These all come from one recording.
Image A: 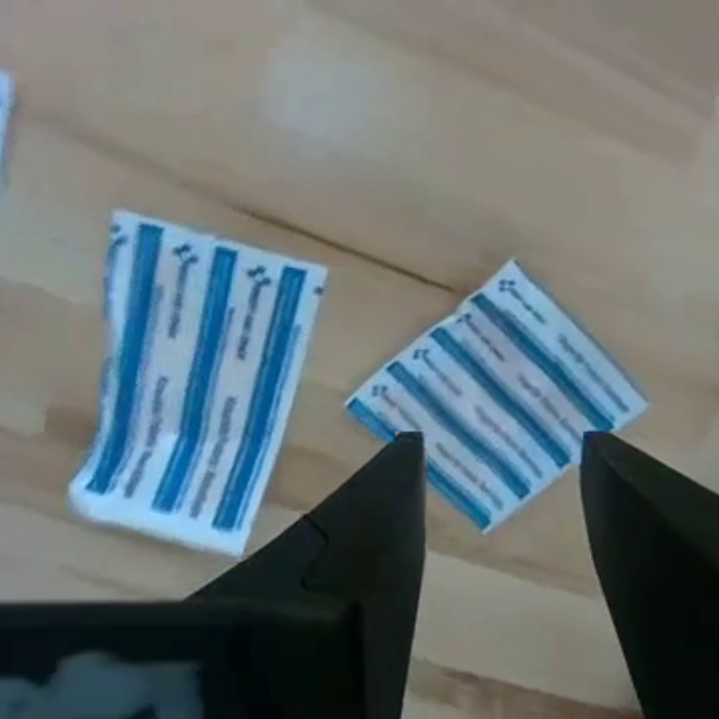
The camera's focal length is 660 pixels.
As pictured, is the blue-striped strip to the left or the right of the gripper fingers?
Left

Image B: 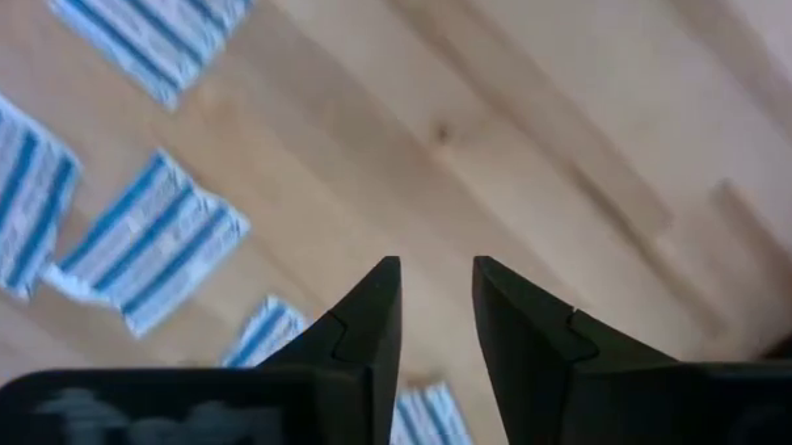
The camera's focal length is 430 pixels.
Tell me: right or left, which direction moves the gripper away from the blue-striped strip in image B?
Right

